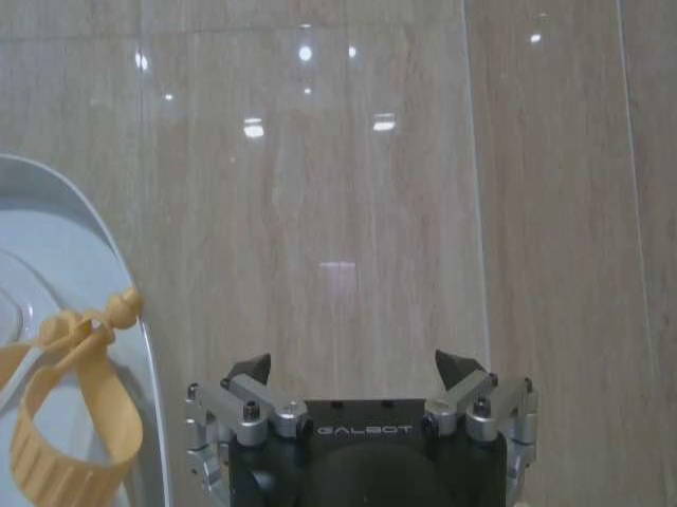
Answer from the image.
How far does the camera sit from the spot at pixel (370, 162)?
638 mm.
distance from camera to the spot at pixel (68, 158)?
627 mm.
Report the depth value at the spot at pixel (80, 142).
627 mm.
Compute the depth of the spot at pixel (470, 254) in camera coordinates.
630 mm.
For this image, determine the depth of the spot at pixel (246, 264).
622 mm.
